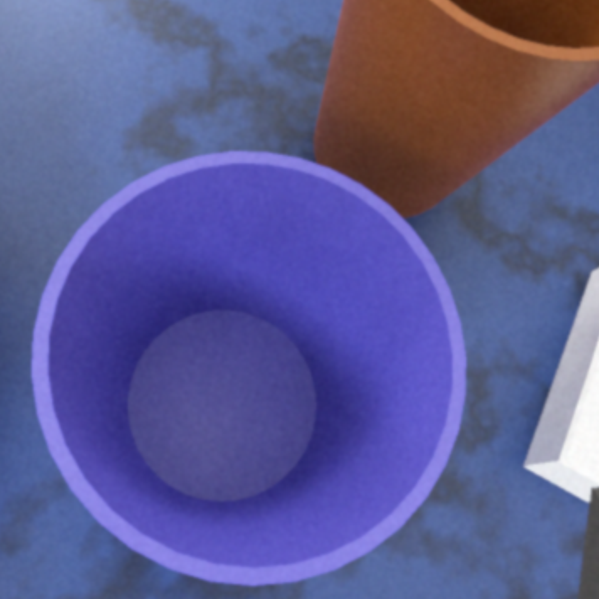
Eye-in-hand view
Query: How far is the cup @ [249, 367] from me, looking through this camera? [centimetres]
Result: 23.2 cm
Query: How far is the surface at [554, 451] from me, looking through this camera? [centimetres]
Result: 22.8 cm
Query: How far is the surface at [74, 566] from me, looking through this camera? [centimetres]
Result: 21.0 cm
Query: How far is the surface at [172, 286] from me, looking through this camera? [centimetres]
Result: 20.8 cm
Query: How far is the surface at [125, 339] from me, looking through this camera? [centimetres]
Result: 20.4 cm
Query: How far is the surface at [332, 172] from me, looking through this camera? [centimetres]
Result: 16.9 cm
